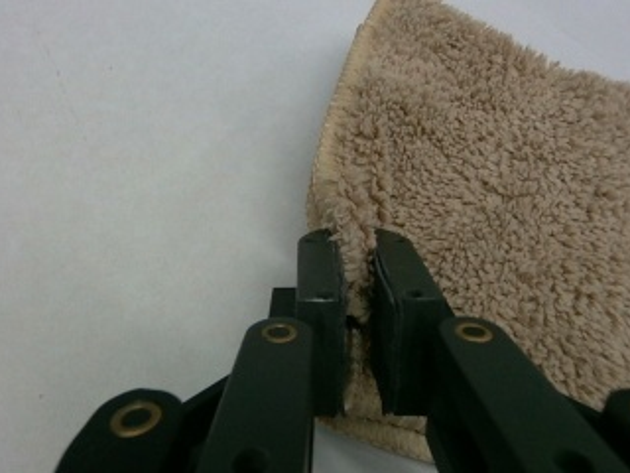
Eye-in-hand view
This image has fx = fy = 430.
Say the depth of the surface at x=375, y=52.
Options: 7.6 cm | 12.4 cm | 4.6 cm | 20.3 cm

12.4 cm

Depth reading at the surface at x=85, y=184?
Options: 21.6 cm | 11.7 cm | 39.7 cm | 6.4 cm

11.7 cm

Tell me how far it is between the surface at x=575, y=223 and the surface at x=375, y=52.
Options: 4.0 cm | 13.4 cm | 7.3 cm

7.3 cm

Give the depth of the surface at x=117, y=227 relative to the camera.
Options: 79.0 cm | 41.4 cm | 21.7 cm | 11.4 cm

11.4 cm

Give me the range from the camera to the surface at x=6, y=263.
Options: 5.7 cm | 10.6 cm

10.6 cm

Given 17 cm, is the surface at x=575, y=223 nearer the camera than that?
Options: Yes | No

Yes

